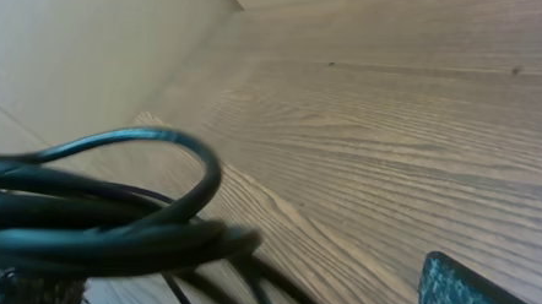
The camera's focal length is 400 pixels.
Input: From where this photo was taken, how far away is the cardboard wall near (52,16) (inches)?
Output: Roughly 35.1 inches.
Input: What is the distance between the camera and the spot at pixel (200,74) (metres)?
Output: Roughly 0.931 metres.
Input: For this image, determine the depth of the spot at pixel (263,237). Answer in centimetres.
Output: Roughly 44.1 centimetres.
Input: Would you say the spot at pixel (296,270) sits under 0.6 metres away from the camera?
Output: Yes.
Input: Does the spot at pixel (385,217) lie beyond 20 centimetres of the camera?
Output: Yes.
